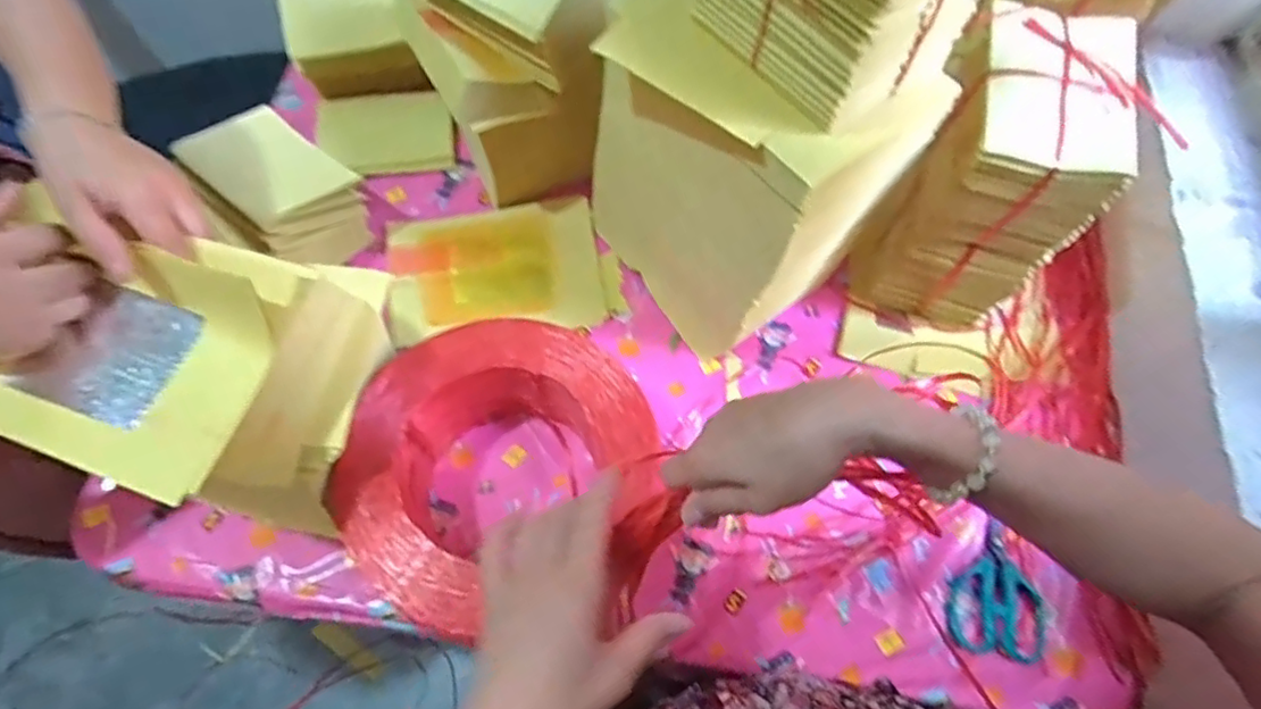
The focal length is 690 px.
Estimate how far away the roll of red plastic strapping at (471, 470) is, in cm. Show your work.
Endpoints: (323, 495), (683, 495)
Actual span ≈ 32.0 cm
Apparent span = 683 − 323 = 360 px
Depth = focal length × actual span / apparent span = 690 × 32.0 / 360 = 61.3 cm
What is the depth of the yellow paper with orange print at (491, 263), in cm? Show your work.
Endpoints: (387, 303), (618, 270)
Actual span ≈ 26.4 cm
Apparent span = √((618 − 387)² + (303 − 270)²) = 233 px
Depth = focal length × actual span / apparent span = 690 × 26.4 / 233 = 78.2 cm
